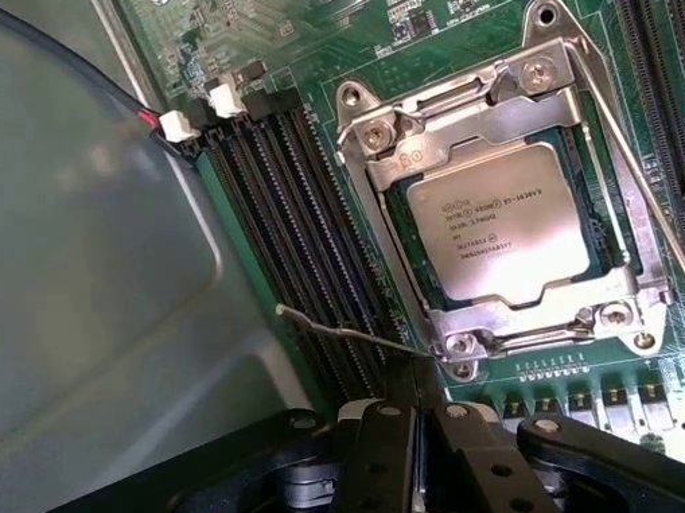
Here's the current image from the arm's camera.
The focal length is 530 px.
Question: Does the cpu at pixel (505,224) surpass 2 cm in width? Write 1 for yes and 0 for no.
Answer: 1

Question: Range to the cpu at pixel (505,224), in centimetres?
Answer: 14.7 cm

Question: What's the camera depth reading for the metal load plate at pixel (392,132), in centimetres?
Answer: 15.0 cm

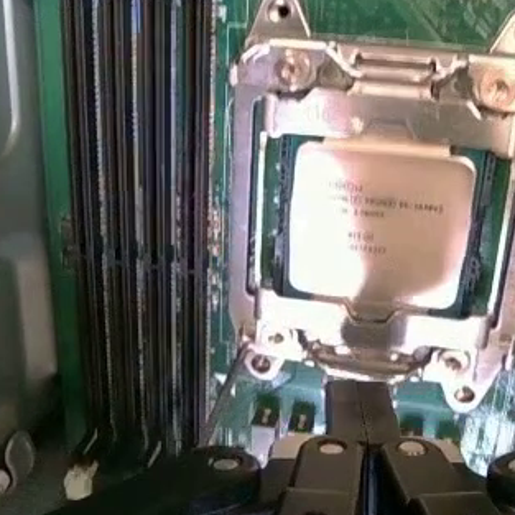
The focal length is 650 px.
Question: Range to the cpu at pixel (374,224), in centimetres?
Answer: 15.7 cm

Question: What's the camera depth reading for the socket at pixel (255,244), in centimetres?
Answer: 16.9 cm

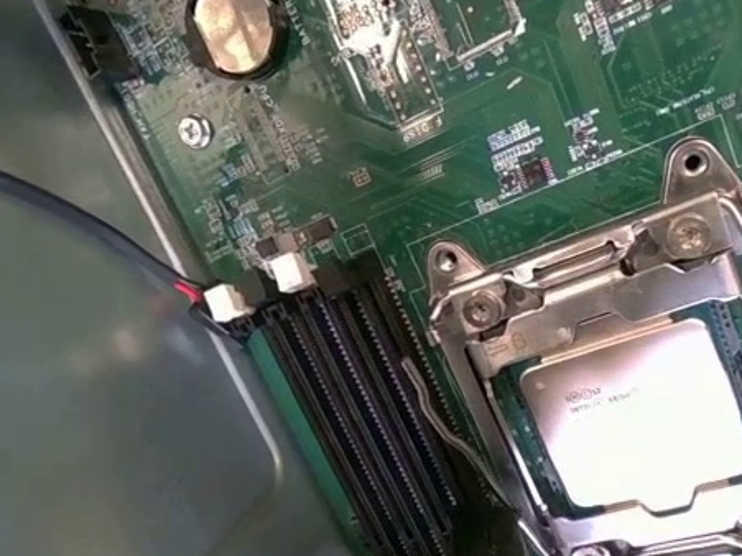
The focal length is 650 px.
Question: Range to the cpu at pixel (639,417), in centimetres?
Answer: 14.4 cm

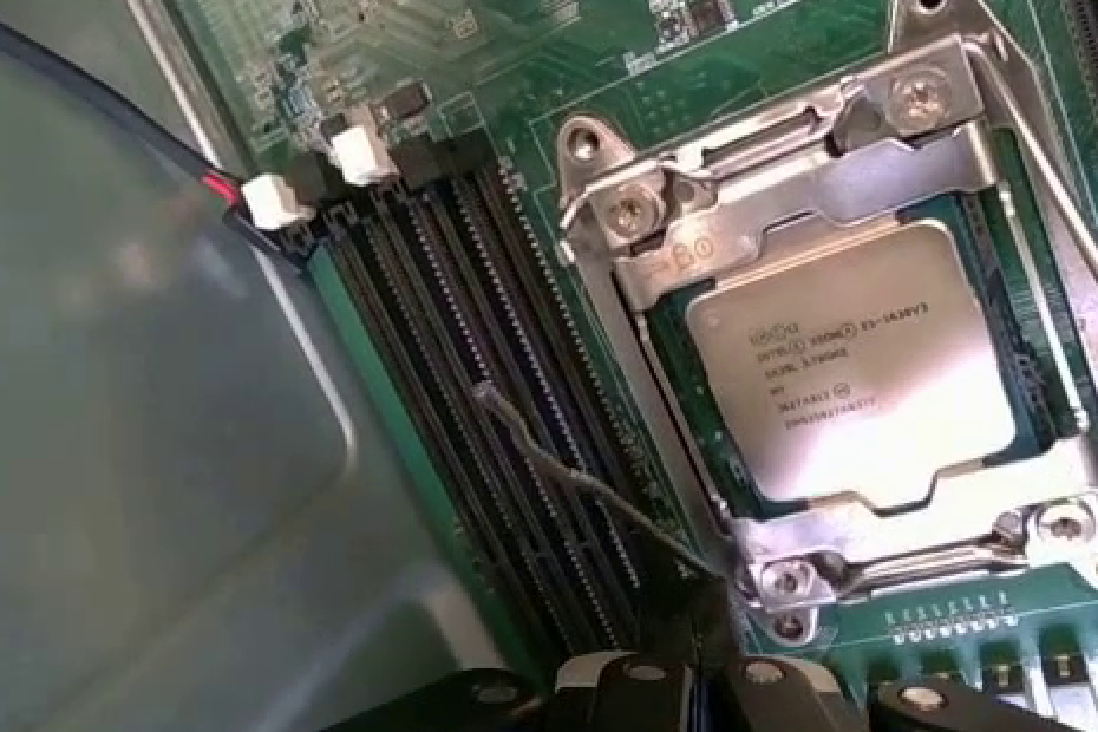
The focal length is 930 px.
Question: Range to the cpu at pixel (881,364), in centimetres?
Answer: 14.3 cm

